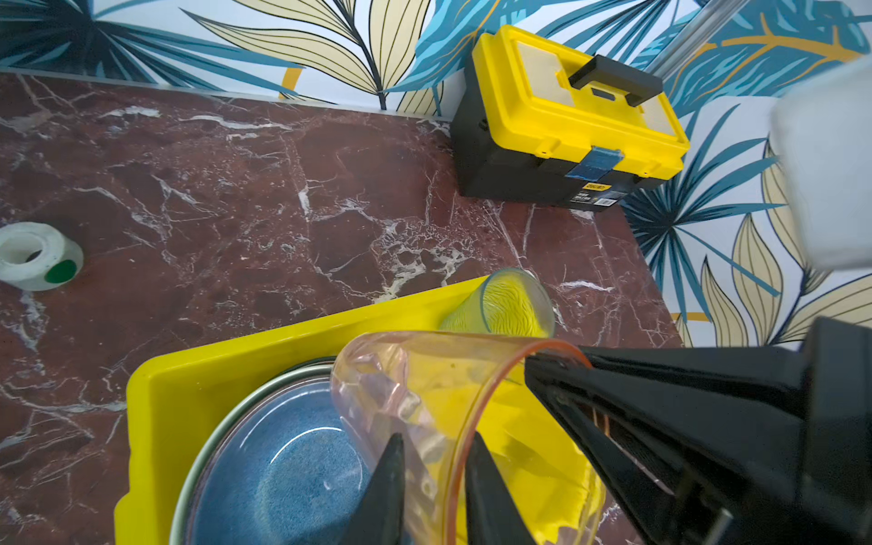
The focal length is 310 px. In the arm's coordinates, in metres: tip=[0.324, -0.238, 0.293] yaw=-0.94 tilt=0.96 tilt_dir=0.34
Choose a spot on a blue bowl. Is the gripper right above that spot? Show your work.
Blue bowl: pixel (283, 479)
Spot straight below the gripper: (433, 448)
Offset right in the image ≈ -0.043 m
Offset up in the image ≈ -0.028 m
Image right, in the arm's axes = (cos(yaw), sin(yaw)) = (cos(-0.94), sin(-0.94)) = (0.590, -0.808)
Image up, in the arm's axes = (-sin(yaw), cos(yaw)) = (0.808, 0.590)
Move = offset right · image right + offset up · image up = -0.043 · (0.590, -0.808) + (-0.028) · (0.808, 0.590) = (-0.048, 0.018) m
Goal = tip + move = (0.324, -0.238) + (-0.048, 0.018) = (0.276, -0.220) m
Length of the move = √((-0.048)² + 0.018²) = 0.051 m
Lined up (within 0.02 m)? 0.051 ≥ 0.02, so no
